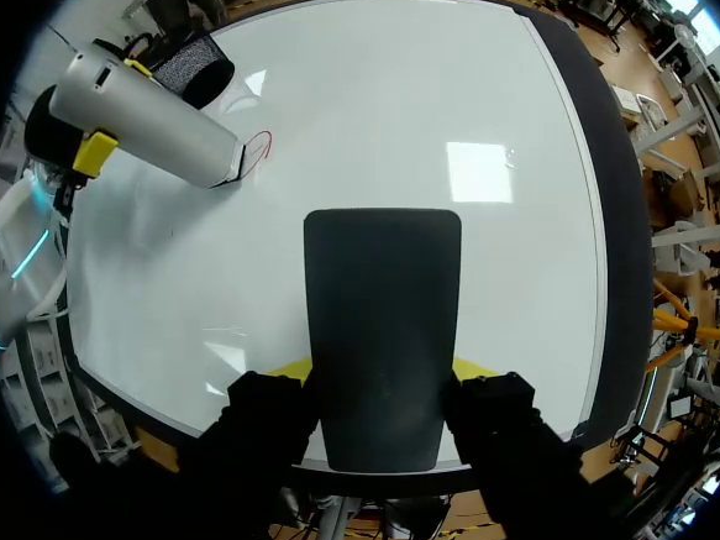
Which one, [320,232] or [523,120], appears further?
[523,120]

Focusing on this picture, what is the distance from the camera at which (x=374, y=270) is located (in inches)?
3.01

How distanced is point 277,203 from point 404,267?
6.72 inches

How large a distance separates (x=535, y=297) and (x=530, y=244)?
0.151 ft

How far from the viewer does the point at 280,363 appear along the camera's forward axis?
0.211m

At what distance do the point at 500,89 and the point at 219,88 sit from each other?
0.318 m

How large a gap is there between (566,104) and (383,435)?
35.2 centimetres

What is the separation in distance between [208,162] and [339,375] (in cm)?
19.0

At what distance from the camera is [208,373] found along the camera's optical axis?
221 millimetres

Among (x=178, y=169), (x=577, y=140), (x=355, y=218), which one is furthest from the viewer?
(x=577, y=140)

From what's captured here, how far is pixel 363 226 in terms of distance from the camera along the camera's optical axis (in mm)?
76

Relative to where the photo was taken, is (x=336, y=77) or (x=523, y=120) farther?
(x=336, y=77)

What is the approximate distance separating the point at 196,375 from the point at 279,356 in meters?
0.113

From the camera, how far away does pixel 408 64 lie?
7.92 inches

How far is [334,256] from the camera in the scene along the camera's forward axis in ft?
0.253

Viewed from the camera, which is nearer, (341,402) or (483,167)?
(341,402)

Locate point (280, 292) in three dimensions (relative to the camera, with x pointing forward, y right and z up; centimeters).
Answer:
(21.1, -6.6, -1.9)

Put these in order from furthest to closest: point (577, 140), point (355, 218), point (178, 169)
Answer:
1. point (577, 140)
2. point (178, 169)
3. point (355, 218)

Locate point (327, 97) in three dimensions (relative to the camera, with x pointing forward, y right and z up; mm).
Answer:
(210, -34, 166)

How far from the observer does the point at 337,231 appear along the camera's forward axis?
0.077 m

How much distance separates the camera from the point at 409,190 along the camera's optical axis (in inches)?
7.86

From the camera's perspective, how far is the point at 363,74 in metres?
0.206

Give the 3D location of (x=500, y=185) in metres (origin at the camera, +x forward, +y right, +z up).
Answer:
(0.190, 0.119, 0.071)
